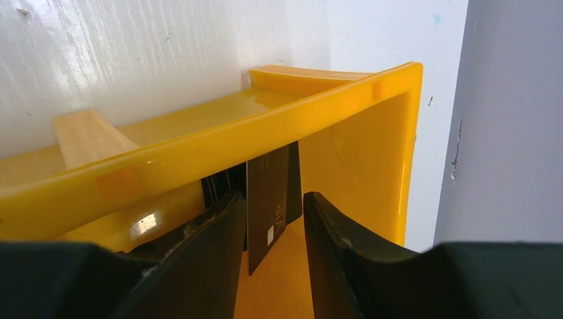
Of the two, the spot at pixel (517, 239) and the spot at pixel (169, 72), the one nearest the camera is the spot at pixel (169, 72).
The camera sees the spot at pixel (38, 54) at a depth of 0.102 metres.
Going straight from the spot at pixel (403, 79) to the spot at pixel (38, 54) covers 0.139 metres.
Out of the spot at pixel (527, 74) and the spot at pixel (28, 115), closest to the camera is the spot at pixel (28, 115).
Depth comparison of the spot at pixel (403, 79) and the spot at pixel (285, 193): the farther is the spot at pixel (285, 193).
